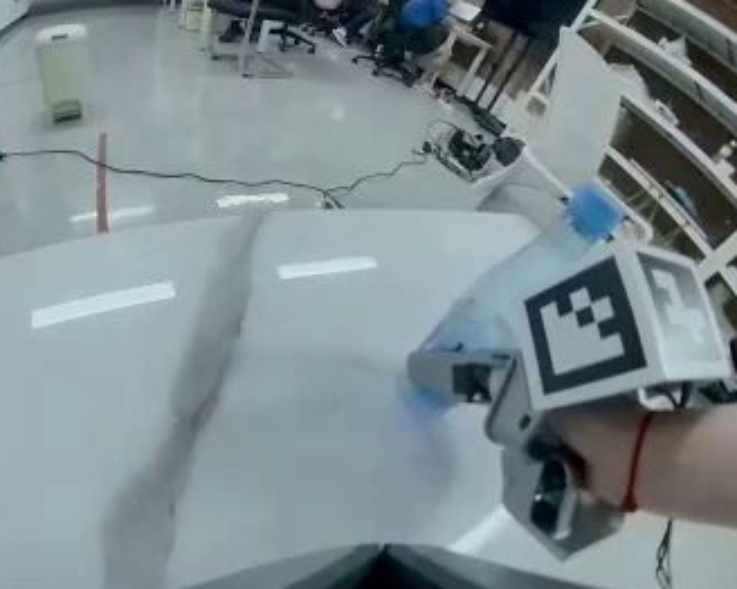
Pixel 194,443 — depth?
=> 22.2 centimetres.
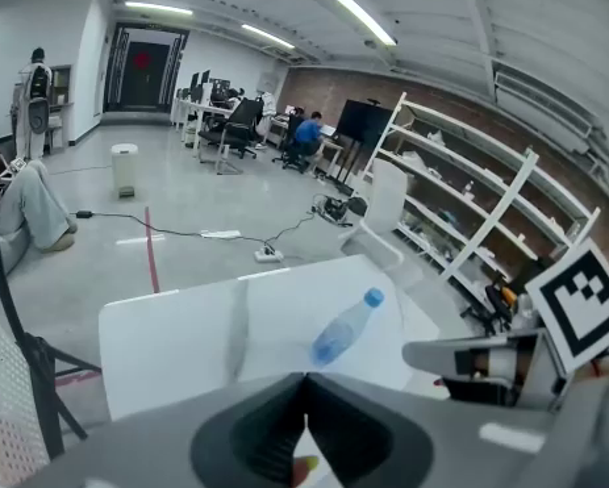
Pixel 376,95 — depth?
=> 349.1 centimetres.
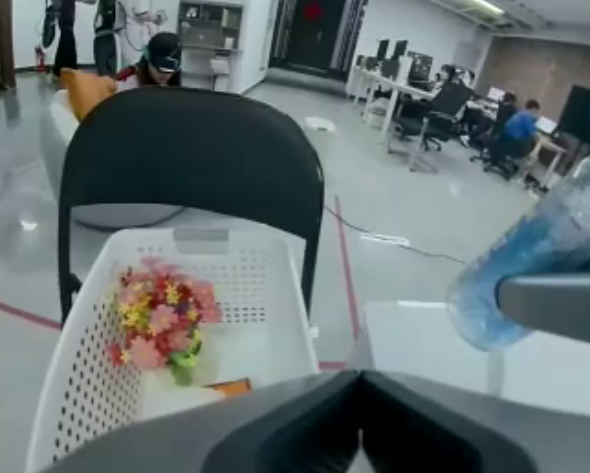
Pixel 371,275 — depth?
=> 127.7 centimetres.
